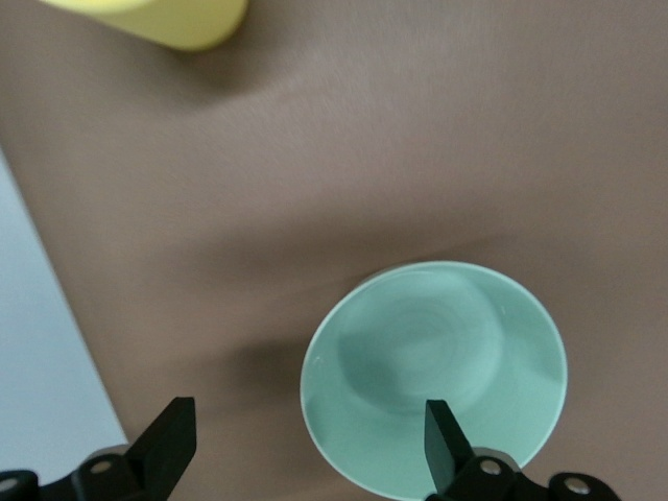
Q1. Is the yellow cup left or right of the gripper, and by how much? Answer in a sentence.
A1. To be in line with the yellow cup, the fingertips should slide 4.2 cm to the left.

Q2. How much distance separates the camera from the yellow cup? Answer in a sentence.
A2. The scene depth at the yellow cup is 14.0 cm.

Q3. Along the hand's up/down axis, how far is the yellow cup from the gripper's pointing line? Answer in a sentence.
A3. Relative to where the jaws point in the wrist view, the yellow cup is 14.4 cm up.

